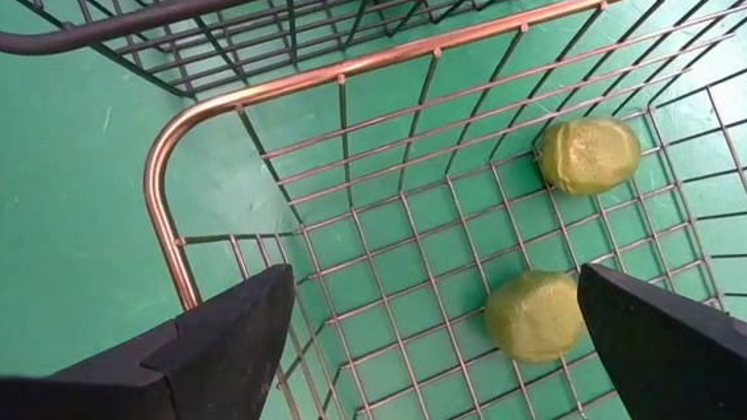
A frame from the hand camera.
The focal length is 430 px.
The along-axis distance from the fingertips to the lime at 532,314 works out to 8.8 cm.
The lime at 532,314 lies to the gripper's right.
